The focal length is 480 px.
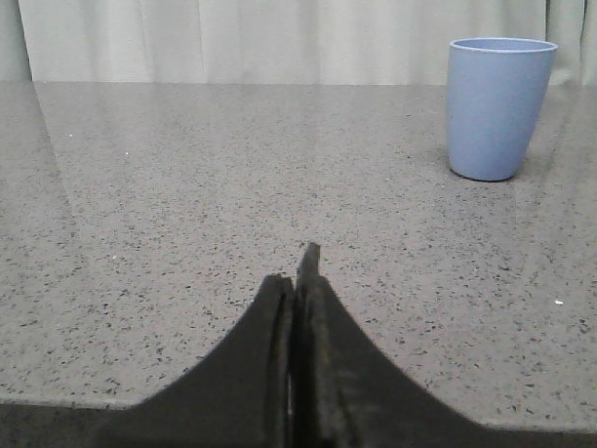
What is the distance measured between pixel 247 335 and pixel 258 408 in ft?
0.079

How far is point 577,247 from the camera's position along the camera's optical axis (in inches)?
11.88

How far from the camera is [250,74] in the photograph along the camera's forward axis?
0.759 meters

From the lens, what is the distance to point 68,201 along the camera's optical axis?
0.372 metres

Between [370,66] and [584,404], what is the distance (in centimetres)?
63.6

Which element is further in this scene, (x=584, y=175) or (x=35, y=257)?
(x=584, y=175)

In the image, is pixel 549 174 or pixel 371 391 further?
pixel 549 174

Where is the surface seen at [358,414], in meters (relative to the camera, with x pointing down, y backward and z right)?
(0.025, -0.066, 0.008)

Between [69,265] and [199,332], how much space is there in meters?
0.108

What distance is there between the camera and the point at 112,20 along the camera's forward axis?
74.3 cm

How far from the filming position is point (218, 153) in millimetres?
468

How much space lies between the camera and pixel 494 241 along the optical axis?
309 millimetres

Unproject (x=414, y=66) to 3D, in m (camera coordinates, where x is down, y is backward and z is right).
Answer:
(-0.245, -0.738, 0.180)

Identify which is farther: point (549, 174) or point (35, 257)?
point (549, 174)

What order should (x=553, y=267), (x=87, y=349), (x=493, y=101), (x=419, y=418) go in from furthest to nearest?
(x=493, y=101) → (x=553, y=267) → (x=87, y=349) → (x=419, y=418)

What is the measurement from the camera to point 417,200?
1.202 feet

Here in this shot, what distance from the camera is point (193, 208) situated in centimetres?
35.9

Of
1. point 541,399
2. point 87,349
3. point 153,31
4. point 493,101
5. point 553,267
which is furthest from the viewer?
point 153,31

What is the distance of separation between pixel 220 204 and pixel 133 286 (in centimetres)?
11.1

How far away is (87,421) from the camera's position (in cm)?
19.8

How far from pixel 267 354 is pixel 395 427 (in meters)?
0.025

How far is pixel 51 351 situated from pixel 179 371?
0.063 metres

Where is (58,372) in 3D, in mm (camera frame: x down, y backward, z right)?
(64, -213, -104)
